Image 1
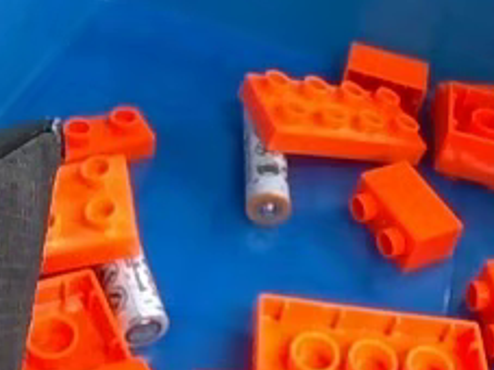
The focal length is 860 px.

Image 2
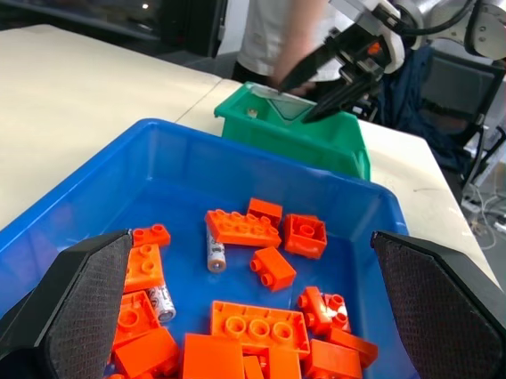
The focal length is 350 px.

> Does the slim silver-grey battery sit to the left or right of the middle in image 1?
left
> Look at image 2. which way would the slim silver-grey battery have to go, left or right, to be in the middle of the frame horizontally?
right
